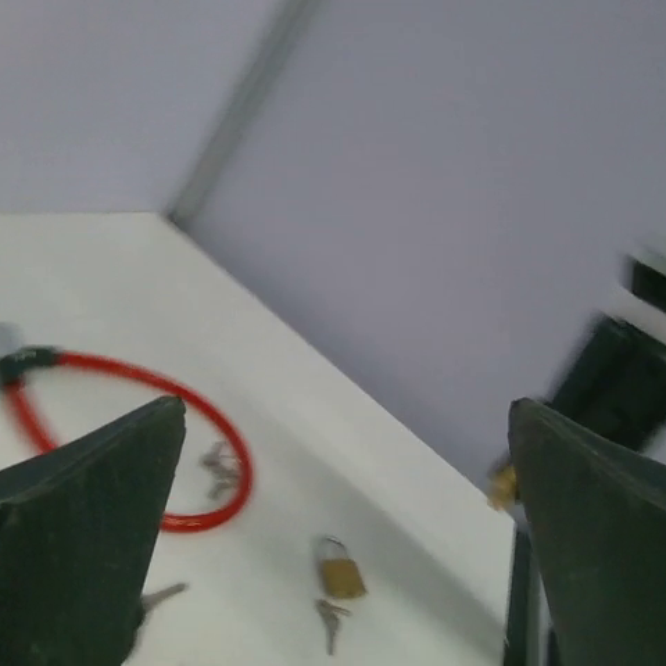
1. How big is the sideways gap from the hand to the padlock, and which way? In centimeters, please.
left: 1
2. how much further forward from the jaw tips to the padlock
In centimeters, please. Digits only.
6
